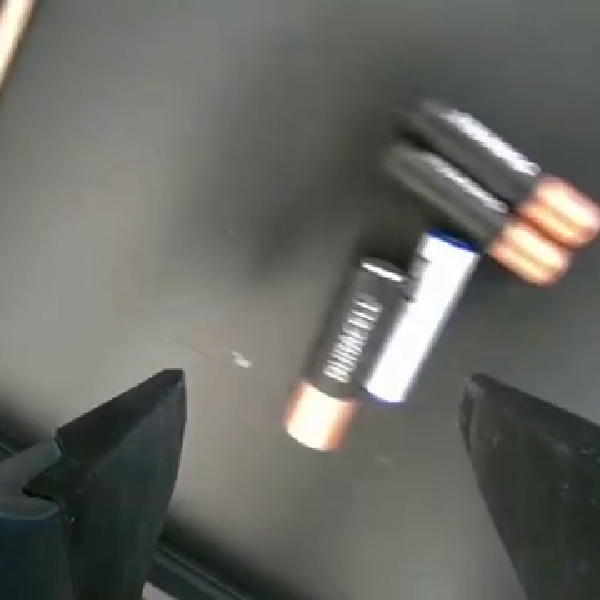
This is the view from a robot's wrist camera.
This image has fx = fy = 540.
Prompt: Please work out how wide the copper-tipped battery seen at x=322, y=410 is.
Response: 1.4 cm.

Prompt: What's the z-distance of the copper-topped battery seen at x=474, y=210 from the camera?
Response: 11.1 cm.

